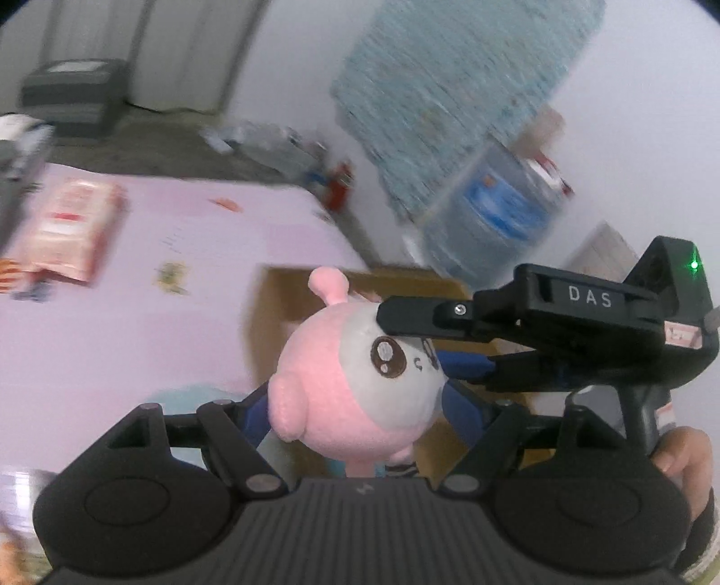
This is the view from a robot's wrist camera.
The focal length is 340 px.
Is the pink bed sheet at pixel (135,324) out past 15 cm from the camera? Answer yes or no. Yes.
How far back from the lens is the open cardboard box at pixel (270,315)? (in centimetres) 30.7 cm.
From the pink bed sheet at pixel (135,324), how far is the open cardboard box at pixel (270,315)? (in centimetres) 18.5 cm.
Is the camera more than 60 cm away from the point at (458,237)? Answer yes or no. Yes.
